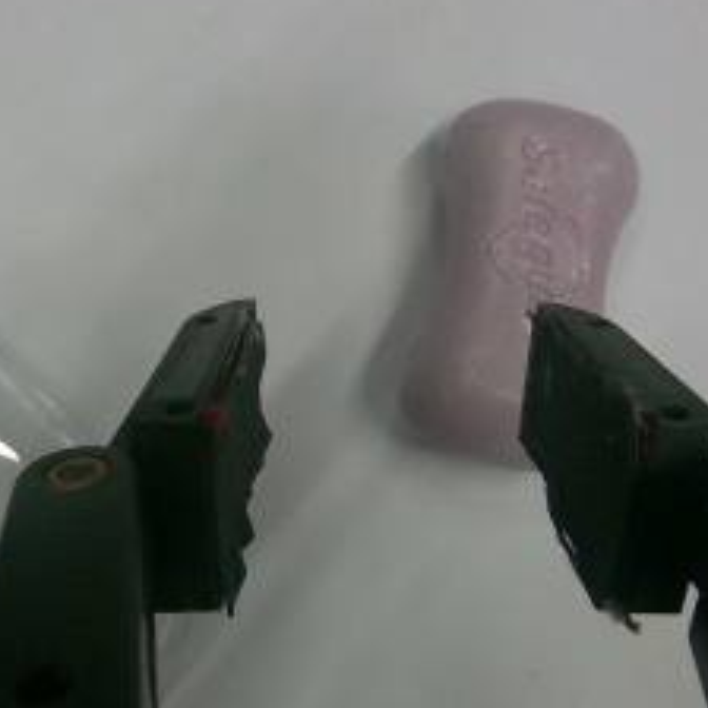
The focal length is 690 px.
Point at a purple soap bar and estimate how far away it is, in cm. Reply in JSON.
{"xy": [538, 159], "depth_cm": 16.3}
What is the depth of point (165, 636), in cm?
16.7
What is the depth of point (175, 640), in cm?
16.7
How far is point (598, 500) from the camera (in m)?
0.08
